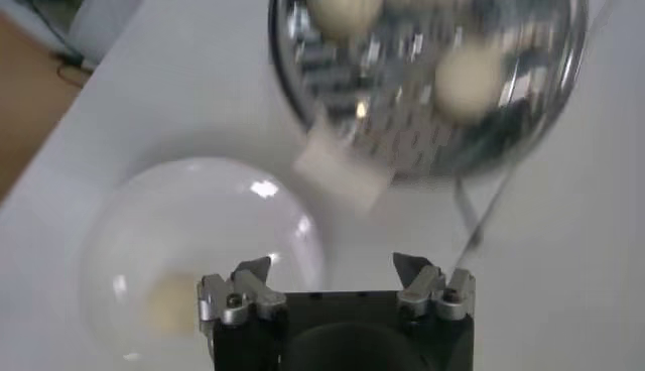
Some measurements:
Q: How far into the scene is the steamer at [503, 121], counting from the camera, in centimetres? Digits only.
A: 34.9
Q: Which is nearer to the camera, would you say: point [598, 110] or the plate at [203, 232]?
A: plate at [203, 232]
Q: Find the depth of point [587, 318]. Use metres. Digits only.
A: 0.578
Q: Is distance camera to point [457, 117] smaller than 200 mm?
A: no
